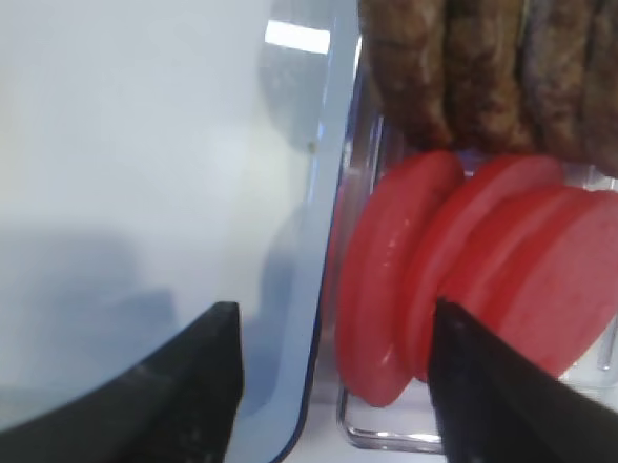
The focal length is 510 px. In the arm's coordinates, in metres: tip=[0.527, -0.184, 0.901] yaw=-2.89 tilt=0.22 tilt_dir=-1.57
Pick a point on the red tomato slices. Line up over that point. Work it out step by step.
Red tomato slices: pixel (494, 273)
Spot straight below the gripper: (332, 311)
Error right in the picture ≈ 0.048 m
Error up in the picture ≈ 0.009 m
Picture right, in the arm's axes = (cos(yaw), sin(yaw)) = (cos(-2.89), sin(-2.89)) = (-0.969, -0.249)
Picture up, in the arm's axes = (-sin(yaw), cos(yaw)) = (0.249, -0.969)
Move = error right * picture right + error up * picture up = 0.048 * (-0.969, -0.249) + 0.009 * (0.249, -0.969) = (-0.044, -0.021) m
Goal = tip + move = (0.527, -0.184) + (-0.044, -0.021) = (0.483, -0.205) m
Distance to move = sqrt((-0.044)^2 + (-0.021)^2) = 0.049 m
Lined up already (within 0.02 m)? 0.049 >= 0.02, so no
